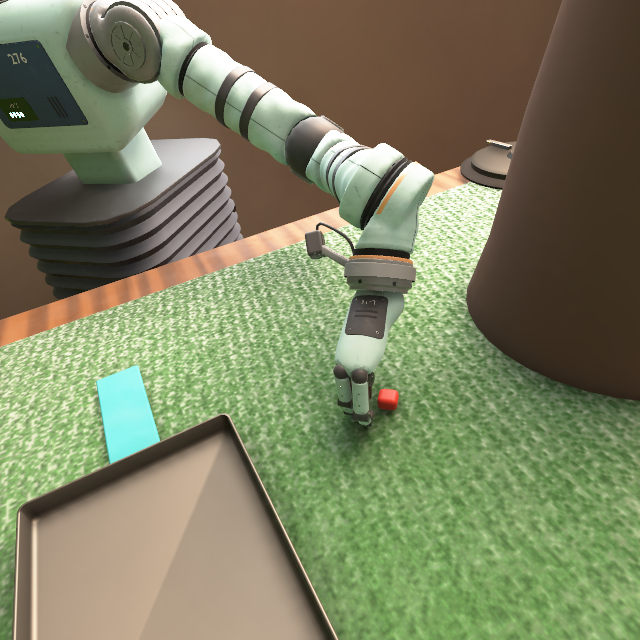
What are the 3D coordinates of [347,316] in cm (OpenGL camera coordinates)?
(2.5, 0.3, -41.1)

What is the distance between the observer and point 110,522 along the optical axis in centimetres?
38.3

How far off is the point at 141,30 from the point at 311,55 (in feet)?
3.02

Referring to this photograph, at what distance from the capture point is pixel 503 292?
0.49 metres

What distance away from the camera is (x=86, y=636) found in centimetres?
31.6

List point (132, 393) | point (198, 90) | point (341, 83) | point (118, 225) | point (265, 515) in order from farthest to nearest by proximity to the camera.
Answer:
point (341, 83) > point (118, 225) > point (198, 90) > point (132, 393) > point (265, 515)

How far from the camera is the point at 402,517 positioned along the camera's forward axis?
0.37 meters

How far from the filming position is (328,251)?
0.45 meters

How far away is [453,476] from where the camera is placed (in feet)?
1.28

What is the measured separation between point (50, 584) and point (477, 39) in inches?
76.95

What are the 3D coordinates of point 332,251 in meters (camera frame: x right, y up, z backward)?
(0.013, 0.069, -0.453)

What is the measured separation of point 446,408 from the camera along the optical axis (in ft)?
1.48

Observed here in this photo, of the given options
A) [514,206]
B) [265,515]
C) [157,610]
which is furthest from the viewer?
[514,206]

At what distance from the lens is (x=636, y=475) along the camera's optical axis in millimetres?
371

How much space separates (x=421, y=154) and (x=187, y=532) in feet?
5.65

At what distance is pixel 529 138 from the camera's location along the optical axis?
0.43 metres

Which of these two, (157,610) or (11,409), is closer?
(157,610)

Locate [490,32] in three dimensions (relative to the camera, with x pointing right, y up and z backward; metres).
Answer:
(0.627, 1.058, -1.661)

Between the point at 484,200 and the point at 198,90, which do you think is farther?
the point at 484,200

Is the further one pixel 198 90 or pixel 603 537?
pixel 198 90

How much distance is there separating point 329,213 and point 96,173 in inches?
18.92

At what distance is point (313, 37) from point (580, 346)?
132.9 cm

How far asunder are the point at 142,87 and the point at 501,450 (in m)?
0.79
